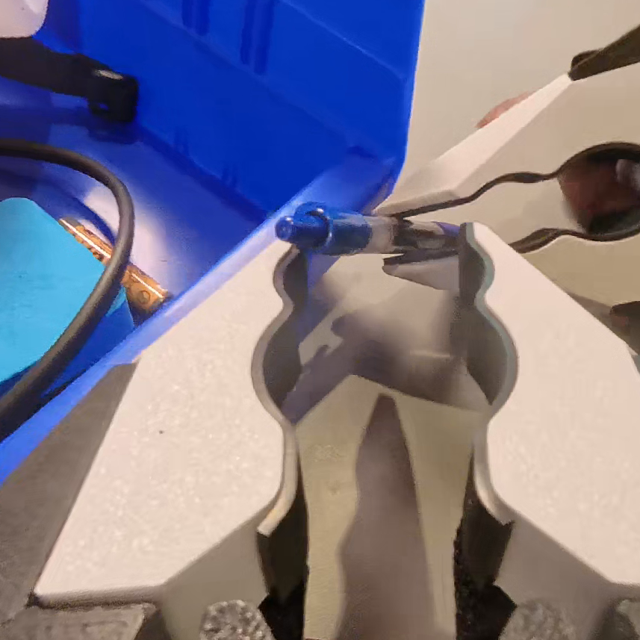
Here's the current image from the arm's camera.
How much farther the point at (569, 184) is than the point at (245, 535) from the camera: 14 cm.
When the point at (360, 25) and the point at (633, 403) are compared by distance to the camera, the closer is the point at (633, 403).
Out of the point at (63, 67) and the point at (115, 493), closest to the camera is the point at (115, 493).
